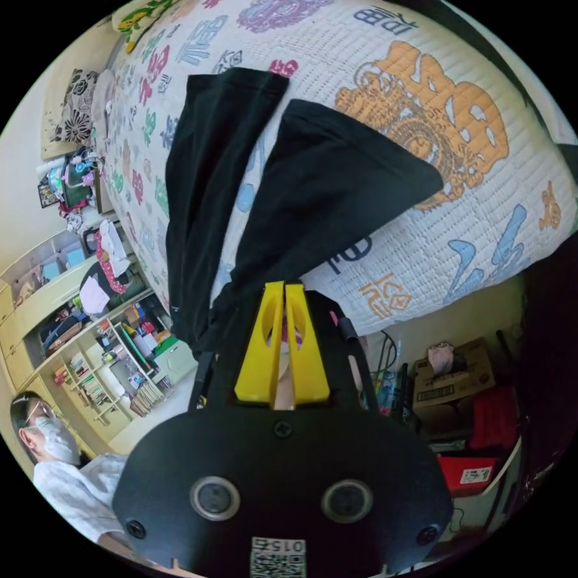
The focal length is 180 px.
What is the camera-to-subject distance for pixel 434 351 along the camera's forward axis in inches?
22.99

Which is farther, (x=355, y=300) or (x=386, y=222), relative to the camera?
(x=355, y=300)

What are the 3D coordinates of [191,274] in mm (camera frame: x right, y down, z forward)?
(-232, -35, 395)

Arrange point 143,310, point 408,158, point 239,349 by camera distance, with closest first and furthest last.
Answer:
point 239,349
point 408,158
point 143,310

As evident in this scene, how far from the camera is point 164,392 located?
1.628 metres

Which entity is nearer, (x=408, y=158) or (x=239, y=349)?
(x=239, y=349)

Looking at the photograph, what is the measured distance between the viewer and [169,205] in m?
0.306

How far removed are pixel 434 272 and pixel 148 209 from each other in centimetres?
66.8

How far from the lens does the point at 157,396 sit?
1491 mm

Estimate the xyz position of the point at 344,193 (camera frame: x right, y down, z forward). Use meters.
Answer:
(0.055, -0.094, 0.161)

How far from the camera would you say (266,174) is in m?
0.180

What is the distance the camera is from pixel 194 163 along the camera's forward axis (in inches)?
8.71

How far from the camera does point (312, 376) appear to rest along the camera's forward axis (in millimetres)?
65

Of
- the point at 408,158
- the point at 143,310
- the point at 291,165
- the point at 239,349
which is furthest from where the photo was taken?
the point at 143,310

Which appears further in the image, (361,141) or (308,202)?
(308,202)

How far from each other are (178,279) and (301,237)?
1.329 feet

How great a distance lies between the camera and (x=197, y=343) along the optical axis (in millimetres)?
573

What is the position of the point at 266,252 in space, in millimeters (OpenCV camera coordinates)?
(-30, -47, 233)

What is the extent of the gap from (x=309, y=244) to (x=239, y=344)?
15.7 centimetres

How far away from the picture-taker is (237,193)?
0.758 ft

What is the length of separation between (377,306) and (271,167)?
0.204m

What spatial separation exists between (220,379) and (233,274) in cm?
23.3

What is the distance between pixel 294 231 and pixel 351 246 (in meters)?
0.068
